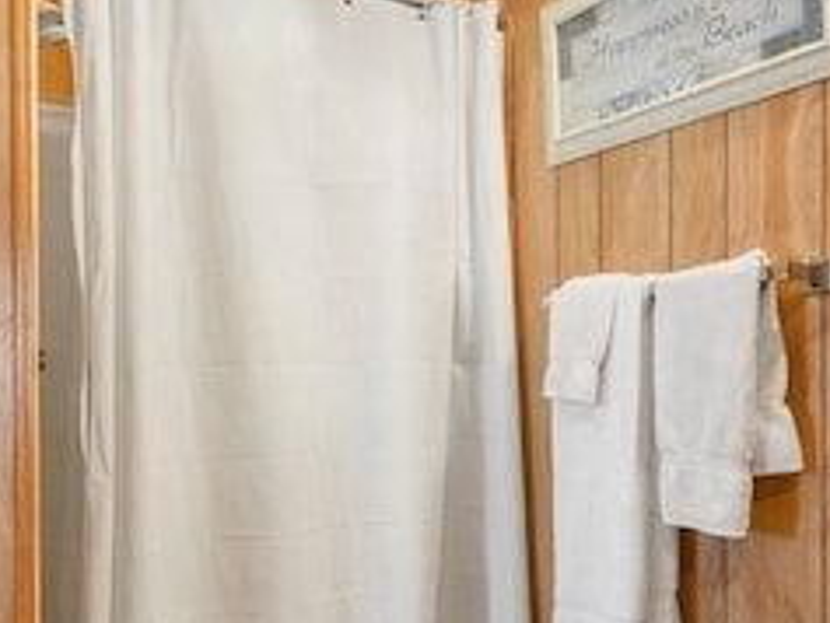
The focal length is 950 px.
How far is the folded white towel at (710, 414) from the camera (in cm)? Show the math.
Edges: (711, 262), (701, 535)
Physical size ≈ 36.9 cm
Apparent size = sqrt((711 - 701)^2 + (535 - 262)^2) = 273 px
Distance from the camera = focal length * physical size / apparent size = 950 * 36.9 / 273 = 128.4 cm
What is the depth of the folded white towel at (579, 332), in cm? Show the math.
Edges: (589, 275), (563, 401)
Physical size ≈ 20.1 cm
Apparent size = sqrt((589 - 563)^2 + (401 - 275)^2) = 129 px
Distance from the camera = focal length * physical size / apparent size = 950 * 20.1 / 129 = 148.0 cm
